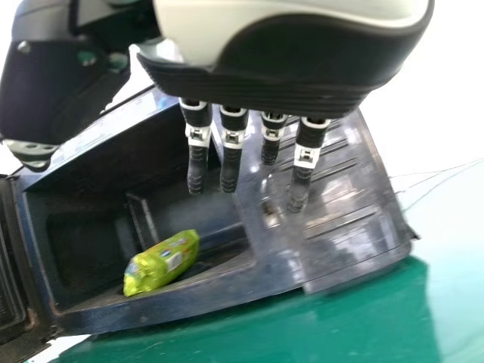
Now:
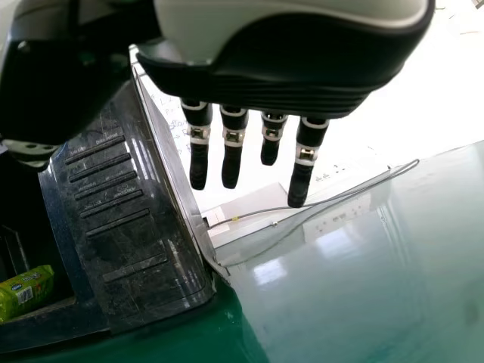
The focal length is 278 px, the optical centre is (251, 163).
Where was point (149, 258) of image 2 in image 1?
[354, 211]
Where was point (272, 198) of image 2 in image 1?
[401, 163]
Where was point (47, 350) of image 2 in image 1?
[206, 318]
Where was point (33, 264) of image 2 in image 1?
[164, 230]
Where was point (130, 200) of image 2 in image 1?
[335, 151]
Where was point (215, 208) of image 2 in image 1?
hidden
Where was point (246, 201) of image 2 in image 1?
hidden
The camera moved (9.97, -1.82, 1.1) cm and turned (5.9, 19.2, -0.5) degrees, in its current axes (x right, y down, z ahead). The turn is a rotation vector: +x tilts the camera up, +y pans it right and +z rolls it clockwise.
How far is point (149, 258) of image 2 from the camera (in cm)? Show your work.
In image 1: (354, 211)
Lens distortion: too large to triangulate
Estimated depth ≈ 22.3 cm
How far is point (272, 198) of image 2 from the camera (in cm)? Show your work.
In image 1: (401, 163)
Lens distortion: too large to triangulate
Estimated depth ≈ 75.1 cm
